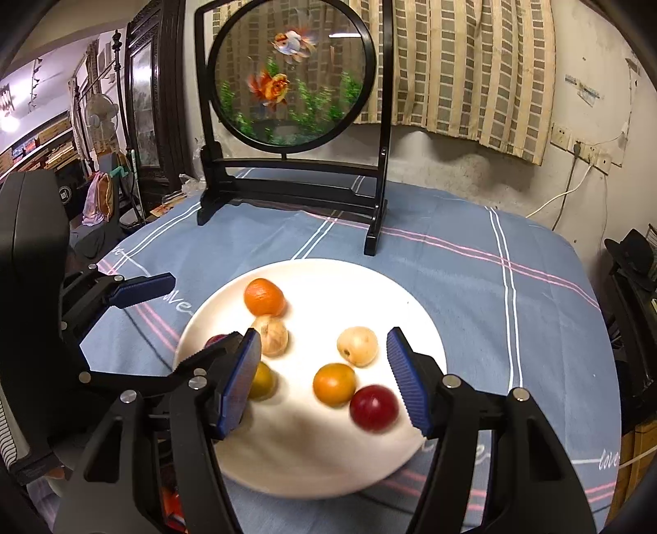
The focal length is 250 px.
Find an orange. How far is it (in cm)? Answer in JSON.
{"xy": [263, 297], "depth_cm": 25.1}
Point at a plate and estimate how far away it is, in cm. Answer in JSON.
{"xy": [292, 447], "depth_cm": 17.0}
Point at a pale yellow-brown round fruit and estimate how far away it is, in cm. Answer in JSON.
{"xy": [357, 344], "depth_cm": 21.5}
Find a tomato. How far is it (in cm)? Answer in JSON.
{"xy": [375, 405], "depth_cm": 16.5}
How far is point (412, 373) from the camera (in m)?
0.083
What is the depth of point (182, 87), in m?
1.029
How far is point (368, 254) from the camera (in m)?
0.372
